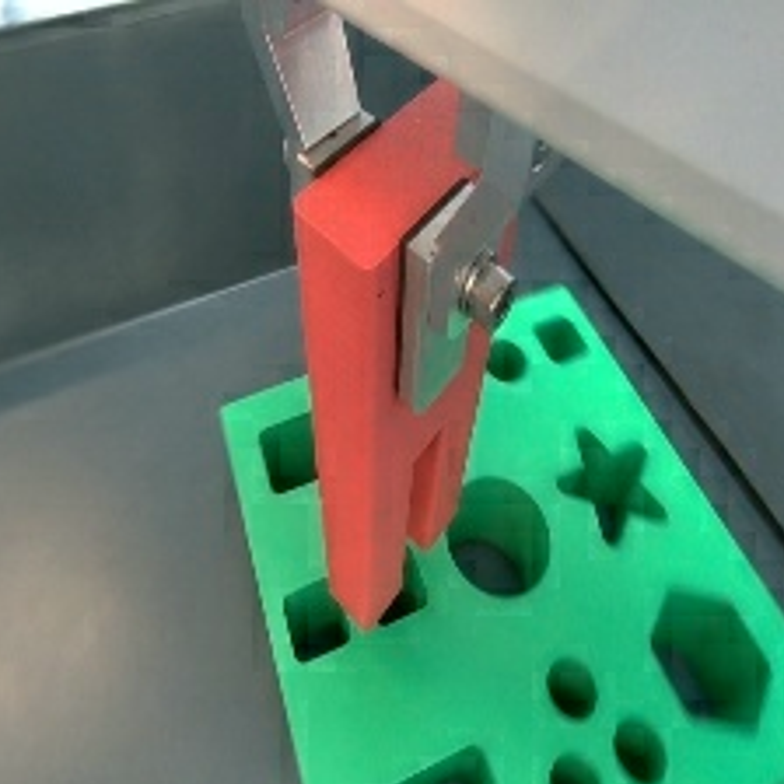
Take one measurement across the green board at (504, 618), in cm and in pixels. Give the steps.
Real span ≈ 22.9 cm
Endpoints: (284, 698), (728, 538)
Span in pixels = √((728 - 284)² + (698 - 538)²) = 472 px
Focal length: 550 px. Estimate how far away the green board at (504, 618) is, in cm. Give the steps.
Depth = focal length × real span / span in pixels = 550 × 22.9 / 472 = 26.7 cm
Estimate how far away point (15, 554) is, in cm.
32.5
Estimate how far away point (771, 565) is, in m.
0.32
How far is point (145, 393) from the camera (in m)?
0.38
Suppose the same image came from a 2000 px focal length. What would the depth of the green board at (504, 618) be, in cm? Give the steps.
Depth = focal length × real span / span in pixels = 2000 × 22.9 / 472 = 97.0 cm
